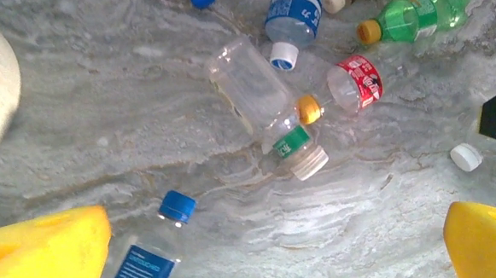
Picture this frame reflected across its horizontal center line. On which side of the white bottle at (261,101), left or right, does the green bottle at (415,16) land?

Right.

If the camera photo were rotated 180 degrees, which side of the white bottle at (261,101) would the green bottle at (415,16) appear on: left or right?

Left.

